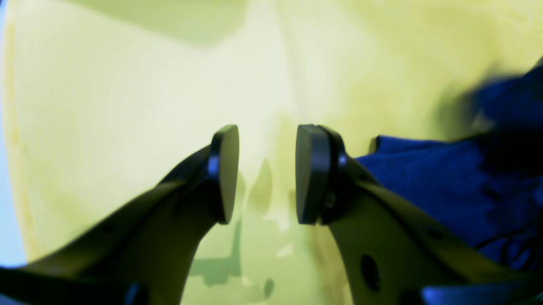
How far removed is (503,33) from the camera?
0.850 feet

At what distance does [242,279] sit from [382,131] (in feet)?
0.62

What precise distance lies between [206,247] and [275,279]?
0.07 metres

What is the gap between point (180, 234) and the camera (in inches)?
2.99

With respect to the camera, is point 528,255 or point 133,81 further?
point 528,255

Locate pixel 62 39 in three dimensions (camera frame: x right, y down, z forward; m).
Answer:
(-0.166, -0.090, 0.175)

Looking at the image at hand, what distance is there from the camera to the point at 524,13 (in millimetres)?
267

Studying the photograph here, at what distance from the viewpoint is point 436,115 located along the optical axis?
23.7cm

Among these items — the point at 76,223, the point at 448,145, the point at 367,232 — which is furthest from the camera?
the point at 448,145

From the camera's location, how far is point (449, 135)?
240 millimetres

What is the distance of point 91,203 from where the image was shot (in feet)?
0.57

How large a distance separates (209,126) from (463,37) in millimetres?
286

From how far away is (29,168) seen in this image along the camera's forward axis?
168 millimetres

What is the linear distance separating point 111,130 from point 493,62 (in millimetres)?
390

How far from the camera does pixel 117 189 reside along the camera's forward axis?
0.18m

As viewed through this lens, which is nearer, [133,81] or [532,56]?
[133,81]

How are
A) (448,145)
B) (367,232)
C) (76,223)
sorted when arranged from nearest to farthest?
(367,232) → (76,223) → (448,145)

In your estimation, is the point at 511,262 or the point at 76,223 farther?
the point at 511,262

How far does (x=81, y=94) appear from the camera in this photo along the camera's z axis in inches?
6.96

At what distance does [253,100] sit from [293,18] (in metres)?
0.09

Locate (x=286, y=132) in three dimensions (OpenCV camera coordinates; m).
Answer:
(0.009, -0.020, 0.206)

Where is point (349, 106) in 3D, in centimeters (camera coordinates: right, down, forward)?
(7.0, -4.6, 21.9)
